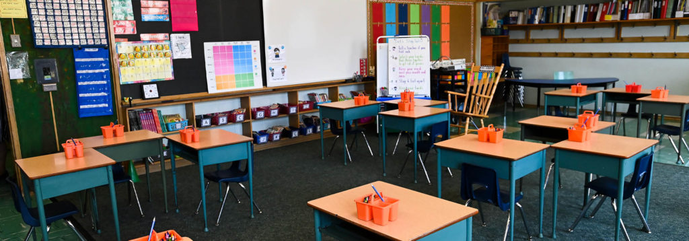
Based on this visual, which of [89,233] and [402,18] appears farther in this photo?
[402,18]

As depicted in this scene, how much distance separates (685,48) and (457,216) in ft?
28.1

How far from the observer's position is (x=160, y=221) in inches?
172

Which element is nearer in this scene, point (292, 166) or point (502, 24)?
point (292, 166)

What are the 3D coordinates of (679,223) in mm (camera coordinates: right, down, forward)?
(2788, 855, 3990)

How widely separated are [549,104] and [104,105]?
19.2 feet

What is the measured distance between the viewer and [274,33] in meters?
7.25

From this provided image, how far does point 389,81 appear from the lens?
8.07 m

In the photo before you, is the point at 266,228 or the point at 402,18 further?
the point at 402,18

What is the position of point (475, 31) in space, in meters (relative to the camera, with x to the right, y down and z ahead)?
(2.94, -1.99, 10.75)

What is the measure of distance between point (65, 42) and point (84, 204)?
6.46 ft

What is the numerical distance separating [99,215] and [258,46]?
3.40m

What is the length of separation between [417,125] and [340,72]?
10.9 ft

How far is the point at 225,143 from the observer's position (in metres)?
4.10

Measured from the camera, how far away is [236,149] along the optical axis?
4.21m

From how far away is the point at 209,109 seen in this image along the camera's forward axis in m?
6.93

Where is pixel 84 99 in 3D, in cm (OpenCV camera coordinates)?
(-305, -25, 561)

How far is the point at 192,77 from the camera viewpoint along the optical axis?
258 inches

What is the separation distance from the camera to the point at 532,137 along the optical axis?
15.5 feet

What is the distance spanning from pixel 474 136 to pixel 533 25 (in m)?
7.60

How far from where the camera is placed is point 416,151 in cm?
528

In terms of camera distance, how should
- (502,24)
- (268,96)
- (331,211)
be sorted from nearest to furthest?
(331,211)
(268,96)
(502,24)

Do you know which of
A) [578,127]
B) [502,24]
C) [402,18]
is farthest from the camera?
[502,24]
